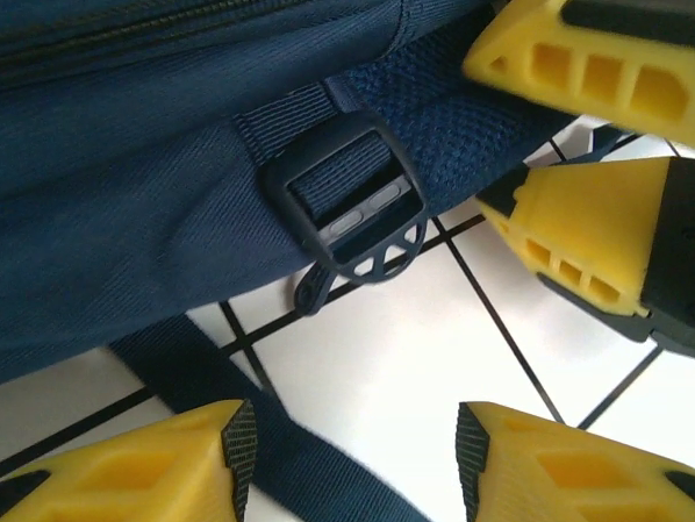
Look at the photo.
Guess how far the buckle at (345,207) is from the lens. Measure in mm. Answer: 109 mm
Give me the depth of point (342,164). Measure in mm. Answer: 107 mm
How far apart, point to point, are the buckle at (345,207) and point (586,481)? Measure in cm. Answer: 7.1 cm
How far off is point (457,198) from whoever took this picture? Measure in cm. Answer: 12.6 cm
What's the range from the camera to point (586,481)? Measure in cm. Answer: 7.2 cm
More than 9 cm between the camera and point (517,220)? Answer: yes
